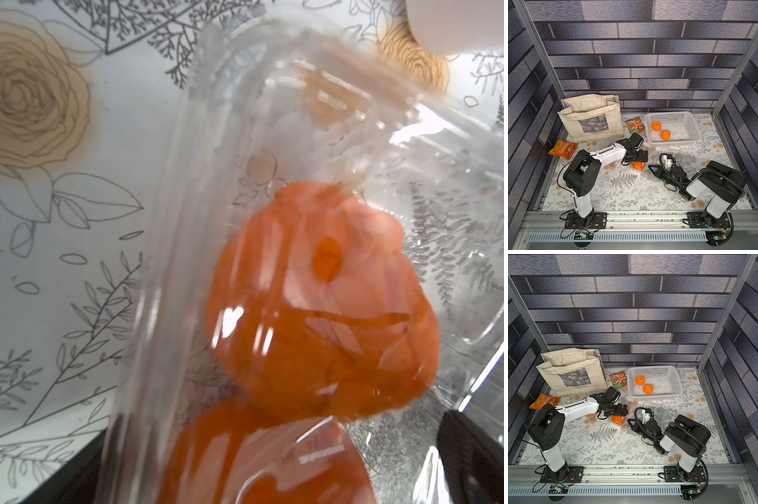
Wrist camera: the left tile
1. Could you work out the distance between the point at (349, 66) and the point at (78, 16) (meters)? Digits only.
0.093
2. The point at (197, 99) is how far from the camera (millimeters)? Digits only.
109
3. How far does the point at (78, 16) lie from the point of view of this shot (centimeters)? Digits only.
9.9
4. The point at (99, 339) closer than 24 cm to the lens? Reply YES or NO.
YES.
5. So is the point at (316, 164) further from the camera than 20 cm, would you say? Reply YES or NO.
NO.
